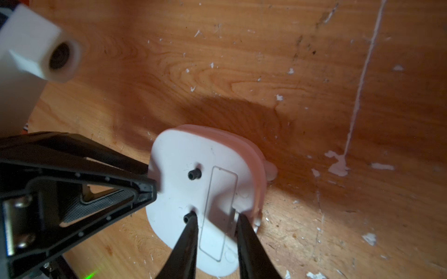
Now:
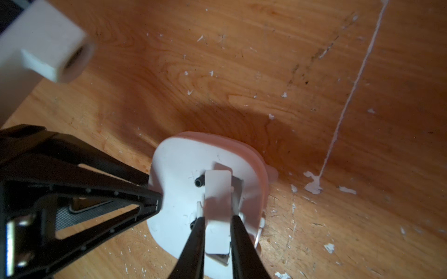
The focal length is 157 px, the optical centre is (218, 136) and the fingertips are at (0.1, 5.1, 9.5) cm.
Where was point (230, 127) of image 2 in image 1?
[237, 117]
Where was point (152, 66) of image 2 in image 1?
[155, 71]
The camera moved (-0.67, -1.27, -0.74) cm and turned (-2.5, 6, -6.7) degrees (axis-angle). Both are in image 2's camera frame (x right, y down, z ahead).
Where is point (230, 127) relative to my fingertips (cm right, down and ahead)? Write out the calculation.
Match in image 1: (237, 117)
Lens distortion: small
With the camera's turn undone = (237, 117) rotated by (2.5, -6, 6.7) degrees = (223, 112)
Disparity in y = 112 - 127 = -15 px
Pixels from centre = 112 - 136 = -24 px
Depth = (focal length * move down - pixels from centre * move ahead) / disparity = (157 * (-1.27) - (-24) * (-0.74)) / (-15) = (-199.39 - 17.76) / (-15) = -217.15 / (-15) = 14.5 cm
Right of the camera ≈ 1.0 cm
Down from the camera ≈ -0.7 cm
Offset = (right, down, depth) - fingertips = (1.0, -0.7, 14.5) - (0.1, 5.1, 9.5) = (0.9, -5.8, 5.0) cm
Between the fingers? no
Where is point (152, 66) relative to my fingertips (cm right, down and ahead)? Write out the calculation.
Match in image 1: (155, 71)
Lens distortion: small
With the camera's turn undone = (155, 71) rotated by (2.5, -6, 6.7) degrees = (143, 51)
Disparity in y = 51 - 66 = -15 px
Pixels from centre = 51 - 136 = -85 px
Depth = (focal length * move down - pixels from centre * move ahead) / disparity = (157 * (-1.27) - (-85) * (-0.74)) / (-15) = (-199.39 - 62.9) / (-15) = -262.29 / (-15) = 17.5 cm
Right of the camera ≈ -7.4 cm
Down from the camera ≈ -7.2 cm
Offset = (right, down, depth) - fingertips = (-7.4, -7.2, 17.5) - (0.1, 5.1, 9.5) = (-7.5, -12.3, 8.0) cm
Between the fingers? no
